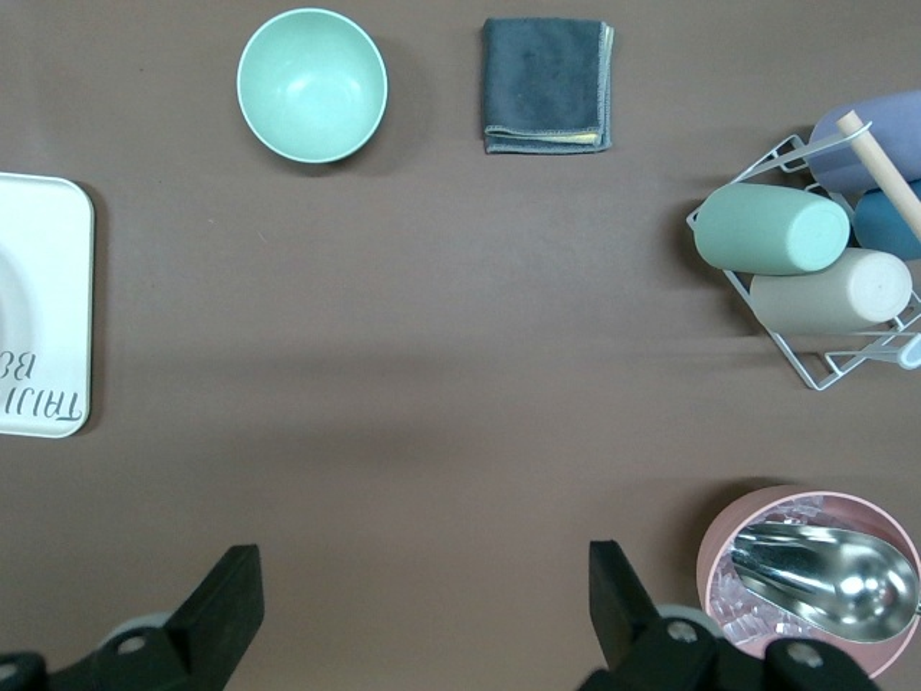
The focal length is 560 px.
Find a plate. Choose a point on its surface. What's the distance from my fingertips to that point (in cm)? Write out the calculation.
Where the fingertips would meet: at (427, 550), depth ≈ 16.4 cm
Plate: at (46, 212), depth ≈ 55.7 cm
Ahead = object depth - fingertip depth = 55.7 - 16.4 = 39.3 cm
Right of the fingertips ≈ -41.1 cm
Down from the fingertips ≈ -19.7 cm
Distance = √(ahead² + right² + down²) = √(39.3² + (-41.1)² + (-19.7)²) = 60.2 cm
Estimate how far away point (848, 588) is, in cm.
50.5
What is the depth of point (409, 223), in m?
0.56
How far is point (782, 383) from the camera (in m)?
0.57
